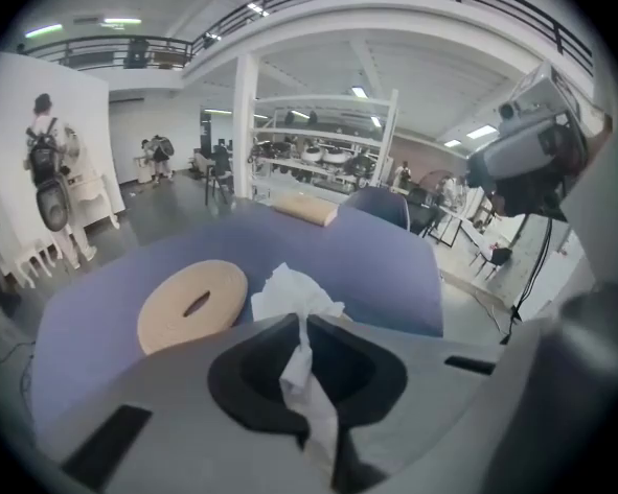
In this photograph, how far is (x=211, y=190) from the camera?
110.03 inches

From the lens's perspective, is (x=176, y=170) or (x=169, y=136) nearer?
(x=169, y=136)

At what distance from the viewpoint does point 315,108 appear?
1842mm

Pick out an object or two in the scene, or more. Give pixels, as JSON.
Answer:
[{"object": "tissue", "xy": [291, 293]}]

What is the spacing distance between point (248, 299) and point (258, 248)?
0.162 m

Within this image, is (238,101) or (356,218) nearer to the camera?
(356,218)

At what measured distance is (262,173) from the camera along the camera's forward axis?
115.52 inches

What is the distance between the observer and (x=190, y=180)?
3.331 m

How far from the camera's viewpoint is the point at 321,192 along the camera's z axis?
2.474m

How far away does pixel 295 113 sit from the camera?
222.6 centimetres

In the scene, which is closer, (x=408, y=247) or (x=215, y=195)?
(x=408, y=247)

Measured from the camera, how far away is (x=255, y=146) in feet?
7.194

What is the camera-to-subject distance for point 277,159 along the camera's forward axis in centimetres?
207.8

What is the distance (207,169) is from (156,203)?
134.8 centimetres

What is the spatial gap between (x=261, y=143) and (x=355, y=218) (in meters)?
2.426

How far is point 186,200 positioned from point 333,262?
122.96 inches

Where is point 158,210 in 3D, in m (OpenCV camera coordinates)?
(-2.437, -0.574, 1.904)

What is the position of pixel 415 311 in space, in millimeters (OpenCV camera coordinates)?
(228, 140, 292)
